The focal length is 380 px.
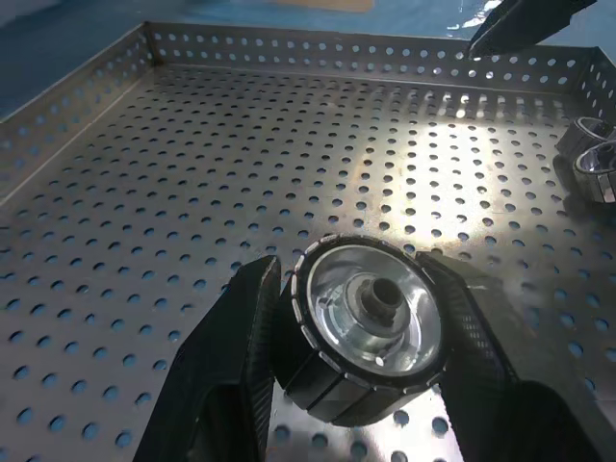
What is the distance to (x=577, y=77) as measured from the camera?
0.312m

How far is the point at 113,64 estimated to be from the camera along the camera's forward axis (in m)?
0.338

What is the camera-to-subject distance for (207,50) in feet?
1.225

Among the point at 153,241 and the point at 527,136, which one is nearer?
the point at 153,241

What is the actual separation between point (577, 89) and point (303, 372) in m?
0.367

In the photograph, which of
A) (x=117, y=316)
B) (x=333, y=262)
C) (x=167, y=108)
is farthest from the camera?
(x=167, y=108)

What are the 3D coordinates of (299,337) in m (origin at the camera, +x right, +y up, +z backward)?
(-0.001, -0.020, -0.072)

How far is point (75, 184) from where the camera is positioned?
0.865 feet

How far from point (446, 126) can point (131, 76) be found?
0.292m

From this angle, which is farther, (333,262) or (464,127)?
(464,127)

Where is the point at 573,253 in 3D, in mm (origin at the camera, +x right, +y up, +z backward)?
(148, -11, -207)

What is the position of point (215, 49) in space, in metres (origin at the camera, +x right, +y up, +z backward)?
(-0.092, 0.184, -0.371)

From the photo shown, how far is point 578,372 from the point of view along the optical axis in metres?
0.162

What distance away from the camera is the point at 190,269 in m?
0.208

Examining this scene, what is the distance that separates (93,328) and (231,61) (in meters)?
0.291

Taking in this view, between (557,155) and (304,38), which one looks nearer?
(557,155)

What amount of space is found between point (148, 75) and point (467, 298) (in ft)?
1.289

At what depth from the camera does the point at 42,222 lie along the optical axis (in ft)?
0.777

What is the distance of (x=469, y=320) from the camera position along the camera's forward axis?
0.072m

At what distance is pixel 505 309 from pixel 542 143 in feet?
0.844

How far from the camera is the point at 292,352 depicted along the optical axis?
7.6 centimetres

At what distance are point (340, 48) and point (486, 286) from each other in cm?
32.2

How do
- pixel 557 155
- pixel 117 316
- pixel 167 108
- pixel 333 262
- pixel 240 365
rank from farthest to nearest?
pixel 167 108 → pixel 557 155 → pixel 117 316 → pixel 333 262 → pixel 240 365
